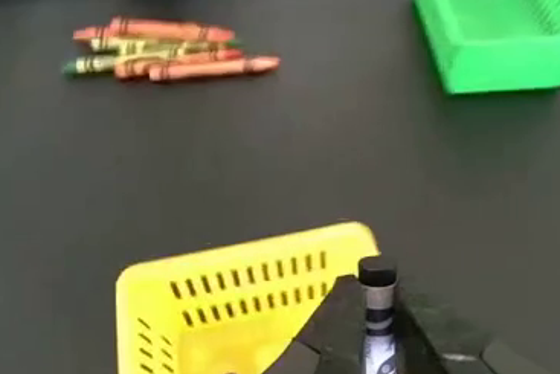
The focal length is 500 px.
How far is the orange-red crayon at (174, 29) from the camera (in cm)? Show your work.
True size ~ 9.6 cm
Opposite edges: (109, 26), (234, 33)
Apparent size = sqrt((234 - 109)**2 + (33 - 26)**2) = 125 px
Depth = focal length * true size / apparent size = 500 * 9.6 / 125 = 38.4 cm
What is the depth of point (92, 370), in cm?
24.8
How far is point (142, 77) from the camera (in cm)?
36.3
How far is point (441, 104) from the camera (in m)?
0.358
